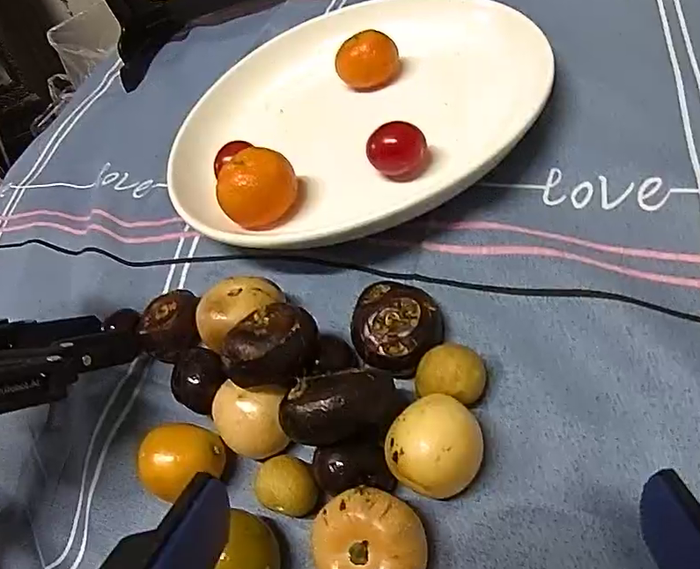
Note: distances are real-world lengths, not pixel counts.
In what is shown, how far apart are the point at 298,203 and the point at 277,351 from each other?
12.8 cm

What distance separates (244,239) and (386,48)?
0.174 metres

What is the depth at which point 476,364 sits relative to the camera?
0.693 feet

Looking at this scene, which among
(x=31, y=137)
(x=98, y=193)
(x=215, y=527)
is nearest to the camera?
(x=215, y=527)

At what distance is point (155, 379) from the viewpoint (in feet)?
0.967

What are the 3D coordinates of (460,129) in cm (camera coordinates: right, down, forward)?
(6.3, -9.3, 30.8)

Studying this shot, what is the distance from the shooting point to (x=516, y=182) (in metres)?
0.278

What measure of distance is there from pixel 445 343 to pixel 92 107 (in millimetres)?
542

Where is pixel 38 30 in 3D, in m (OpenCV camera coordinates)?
(-0.986, -0.783, 1.331)

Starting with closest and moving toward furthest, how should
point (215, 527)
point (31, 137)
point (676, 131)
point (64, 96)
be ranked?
point (215, 527)
point (676, 131)
point (64, 96)
point (31, 137)

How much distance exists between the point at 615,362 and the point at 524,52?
0.692 feet

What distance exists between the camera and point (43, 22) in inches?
53.48

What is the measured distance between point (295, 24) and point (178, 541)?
506 mm

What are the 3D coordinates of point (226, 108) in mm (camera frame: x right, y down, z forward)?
(-98, -136, 398)

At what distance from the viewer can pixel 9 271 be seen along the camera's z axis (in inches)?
16.86

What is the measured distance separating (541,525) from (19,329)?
29.5cm

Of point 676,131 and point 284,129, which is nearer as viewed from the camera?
point 676,131

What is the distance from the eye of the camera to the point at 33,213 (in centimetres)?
46.7

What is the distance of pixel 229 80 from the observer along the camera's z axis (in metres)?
0.402

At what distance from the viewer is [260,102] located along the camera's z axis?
0.404 metres

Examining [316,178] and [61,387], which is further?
[316,178]

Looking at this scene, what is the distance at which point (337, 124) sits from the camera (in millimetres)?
356

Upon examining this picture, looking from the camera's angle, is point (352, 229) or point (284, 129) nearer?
point (352, 229)
